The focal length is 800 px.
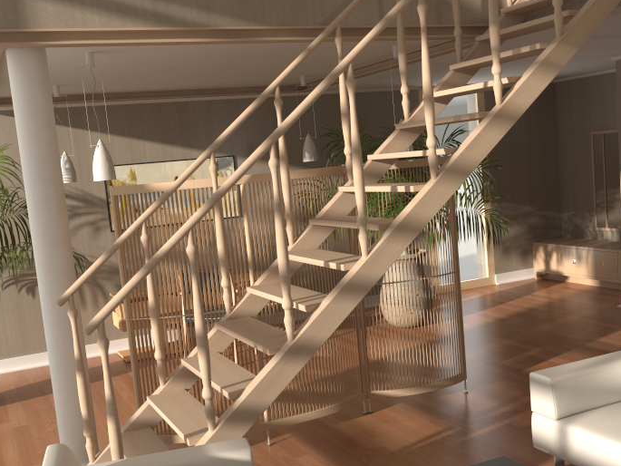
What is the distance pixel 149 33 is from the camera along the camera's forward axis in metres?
4.49

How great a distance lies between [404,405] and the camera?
537cm

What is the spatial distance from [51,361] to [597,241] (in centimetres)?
680

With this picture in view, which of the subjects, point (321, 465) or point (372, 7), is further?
point (372, 7)

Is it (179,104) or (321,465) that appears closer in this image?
(321,465)

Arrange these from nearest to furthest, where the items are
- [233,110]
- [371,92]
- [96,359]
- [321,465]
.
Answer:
[321,465] → [96,359] → [233,110] → [371,92]

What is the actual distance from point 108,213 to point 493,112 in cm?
470

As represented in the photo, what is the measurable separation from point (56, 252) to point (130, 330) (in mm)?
662

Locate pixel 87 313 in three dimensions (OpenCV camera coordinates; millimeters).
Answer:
(-2136, 772, 7777)

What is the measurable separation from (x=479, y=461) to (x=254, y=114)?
16.3 ft

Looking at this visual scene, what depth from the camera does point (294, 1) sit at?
4764mm

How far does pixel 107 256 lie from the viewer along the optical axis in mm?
4273

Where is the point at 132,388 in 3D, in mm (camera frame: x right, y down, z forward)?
(-1429, 1253, 6489)

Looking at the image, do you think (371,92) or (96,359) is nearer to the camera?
(96,359)

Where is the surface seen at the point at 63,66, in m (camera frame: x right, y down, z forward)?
(-1.71, -1.15, 5.67)

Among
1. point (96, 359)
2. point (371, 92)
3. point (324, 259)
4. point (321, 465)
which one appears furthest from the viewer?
point (371, 92)

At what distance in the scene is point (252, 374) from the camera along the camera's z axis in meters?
3.96

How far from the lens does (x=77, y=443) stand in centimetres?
450

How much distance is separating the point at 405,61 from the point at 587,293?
15.5 ft

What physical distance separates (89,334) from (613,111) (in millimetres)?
7413

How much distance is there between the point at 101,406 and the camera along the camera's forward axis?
6.06 metres

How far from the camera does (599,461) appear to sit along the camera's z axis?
3.48 m

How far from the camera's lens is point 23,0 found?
4177mm
